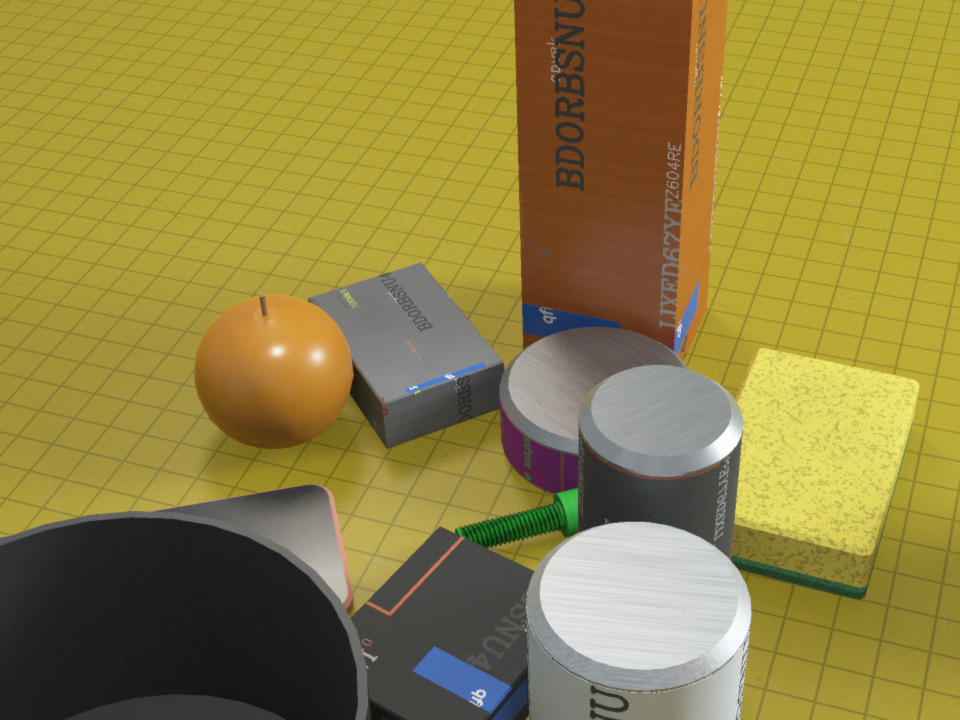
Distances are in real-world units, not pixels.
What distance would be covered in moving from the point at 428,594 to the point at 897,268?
0.33m

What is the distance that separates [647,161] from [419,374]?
0.14 metres

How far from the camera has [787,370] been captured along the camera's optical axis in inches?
26.54

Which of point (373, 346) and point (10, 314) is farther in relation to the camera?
point (10, 314)

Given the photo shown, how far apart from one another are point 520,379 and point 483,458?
41 millimetres

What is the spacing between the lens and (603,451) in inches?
19.14

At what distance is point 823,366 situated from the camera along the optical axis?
675mm

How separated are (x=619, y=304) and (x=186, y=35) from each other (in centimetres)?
44.5

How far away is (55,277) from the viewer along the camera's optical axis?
0.80 metres

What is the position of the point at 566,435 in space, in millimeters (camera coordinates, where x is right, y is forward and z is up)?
(36, 636, -31)

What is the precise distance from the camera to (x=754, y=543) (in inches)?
23.94

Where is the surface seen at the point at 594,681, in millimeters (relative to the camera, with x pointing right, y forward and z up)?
(32, 432, -90)

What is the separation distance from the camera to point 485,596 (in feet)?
1.90

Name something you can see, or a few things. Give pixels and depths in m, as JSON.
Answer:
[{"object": "bolt", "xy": [527, 522], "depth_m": 0.628}, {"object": "sponge", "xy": [817, 469], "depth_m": 0.625}]

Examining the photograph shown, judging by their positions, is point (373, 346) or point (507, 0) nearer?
point (373, 346)

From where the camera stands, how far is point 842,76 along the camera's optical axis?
0.93m

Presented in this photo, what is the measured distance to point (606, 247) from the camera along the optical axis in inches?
26.51

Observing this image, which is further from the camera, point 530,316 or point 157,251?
point 157,251
